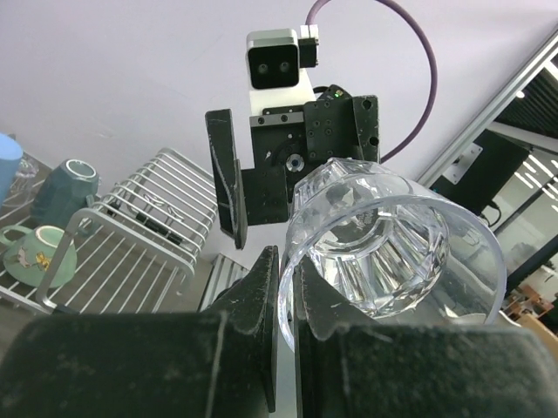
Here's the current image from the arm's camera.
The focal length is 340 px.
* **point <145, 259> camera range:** 73.3 centimetres.
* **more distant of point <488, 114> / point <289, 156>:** Point <488, 114>.
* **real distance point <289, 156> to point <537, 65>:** 70.2 centimetres.
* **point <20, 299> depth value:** 43.5 centimetres.
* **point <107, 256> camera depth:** 65.3 centimetres.
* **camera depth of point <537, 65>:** 70.0 centimetres.
